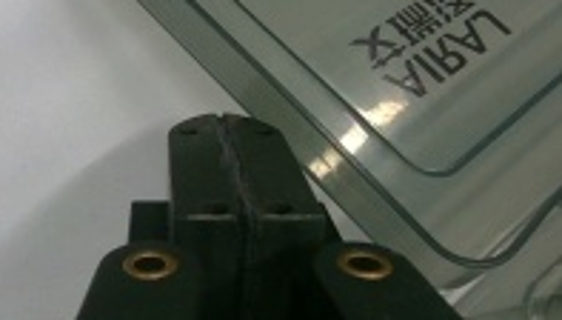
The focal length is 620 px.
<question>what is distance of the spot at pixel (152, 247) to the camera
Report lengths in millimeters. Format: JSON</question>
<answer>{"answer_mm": 79}</answer>
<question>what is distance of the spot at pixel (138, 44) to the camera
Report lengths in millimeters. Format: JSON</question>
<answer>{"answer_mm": 119}</answer>
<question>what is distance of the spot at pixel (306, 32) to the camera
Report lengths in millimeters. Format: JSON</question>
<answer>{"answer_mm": 129}</answer>
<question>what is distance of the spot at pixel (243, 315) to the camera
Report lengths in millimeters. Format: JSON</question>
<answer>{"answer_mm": 84}</answer>
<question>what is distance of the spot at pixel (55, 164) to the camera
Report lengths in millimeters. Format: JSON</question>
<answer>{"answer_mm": 105}</answer>
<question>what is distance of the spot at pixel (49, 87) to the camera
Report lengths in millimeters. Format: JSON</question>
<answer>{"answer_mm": 110}</answer>
